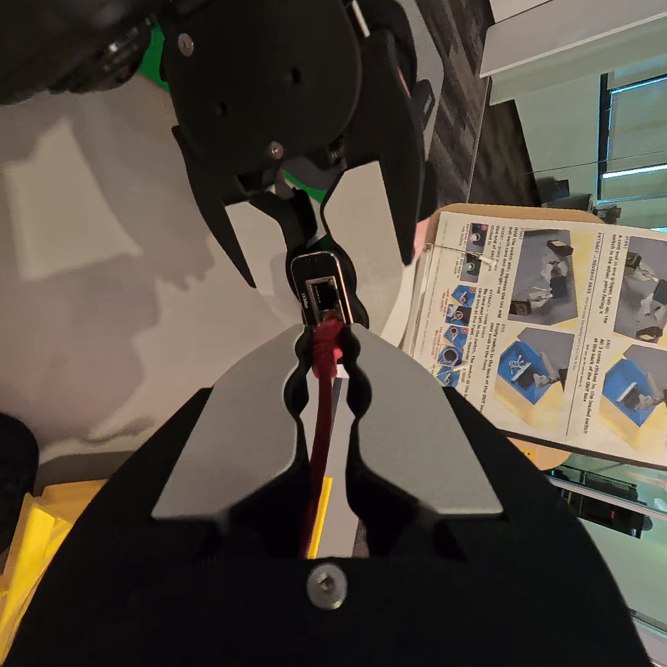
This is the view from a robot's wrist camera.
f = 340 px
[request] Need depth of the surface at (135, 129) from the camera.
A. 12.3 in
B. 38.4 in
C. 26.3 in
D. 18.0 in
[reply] A
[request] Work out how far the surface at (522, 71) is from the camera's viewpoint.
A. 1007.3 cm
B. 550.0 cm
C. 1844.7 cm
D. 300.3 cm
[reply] D
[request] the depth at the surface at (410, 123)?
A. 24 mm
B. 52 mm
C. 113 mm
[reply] C
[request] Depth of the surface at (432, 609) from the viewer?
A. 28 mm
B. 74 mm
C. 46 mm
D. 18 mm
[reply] C
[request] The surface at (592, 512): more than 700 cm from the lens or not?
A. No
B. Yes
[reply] A
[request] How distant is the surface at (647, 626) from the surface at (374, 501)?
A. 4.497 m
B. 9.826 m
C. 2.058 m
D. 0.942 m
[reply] A
